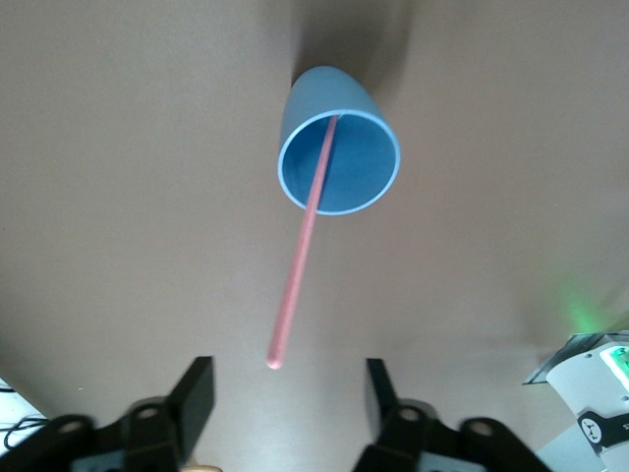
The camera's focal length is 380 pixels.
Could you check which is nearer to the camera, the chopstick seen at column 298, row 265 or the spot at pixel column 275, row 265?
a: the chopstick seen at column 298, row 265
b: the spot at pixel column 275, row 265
a
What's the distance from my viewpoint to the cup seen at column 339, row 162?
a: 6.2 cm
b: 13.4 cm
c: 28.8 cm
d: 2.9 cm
c
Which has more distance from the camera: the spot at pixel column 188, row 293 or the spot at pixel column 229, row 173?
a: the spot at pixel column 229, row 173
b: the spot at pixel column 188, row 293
b
